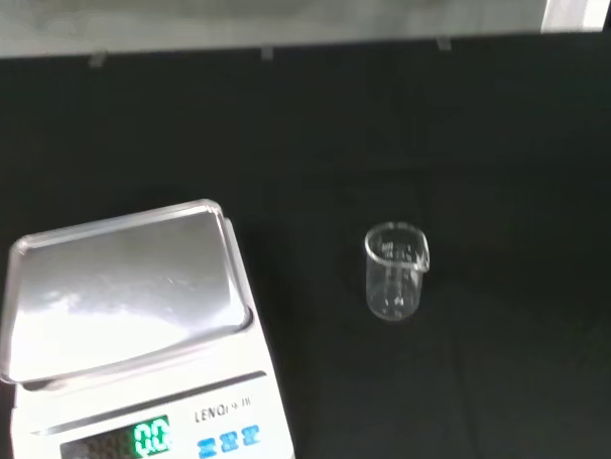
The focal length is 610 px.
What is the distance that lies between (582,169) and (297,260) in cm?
35.0

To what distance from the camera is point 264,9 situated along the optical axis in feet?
3.63

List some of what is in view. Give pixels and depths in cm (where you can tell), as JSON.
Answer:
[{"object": "beaker", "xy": [396, 271]}, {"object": "scale", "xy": [130, 328], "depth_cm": 47.6}]

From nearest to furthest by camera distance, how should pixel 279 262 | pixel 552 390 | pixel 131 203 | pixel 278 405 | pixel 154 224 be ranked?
pixel 278 405 → pixel 552 390 → pixel 154 224 → pixel 279 262 → pixel 131 203

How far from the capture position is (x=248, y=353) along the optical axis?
1.547ft

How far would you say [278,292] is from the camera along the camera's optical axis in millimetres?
591

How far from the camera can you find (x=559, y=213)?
65.8 cm

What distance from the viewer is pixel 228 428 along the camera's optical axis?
44.9 cm

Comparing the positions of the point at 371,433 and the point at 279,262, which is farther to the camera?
the point at 279,262

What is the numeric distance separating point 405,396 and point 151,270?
0.23 m

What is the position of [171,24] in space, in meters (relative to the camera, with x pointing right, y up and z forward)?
(-0.243, 0.374, 1.129)

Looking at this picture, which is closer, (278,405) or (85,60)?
(278,405)

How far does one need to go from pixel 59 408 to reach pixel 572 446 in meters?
0.38

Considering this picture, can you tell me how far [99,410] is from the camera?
44.9cm

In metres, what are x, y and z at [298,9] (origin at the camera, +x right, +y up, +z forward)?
(-0.012, 0.394, 1.106)

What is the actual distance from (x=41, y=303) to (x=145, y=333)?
9.3cm

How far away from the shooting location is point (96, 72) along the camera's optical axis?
2.980 feet

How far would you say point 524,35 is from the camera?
94.5cm
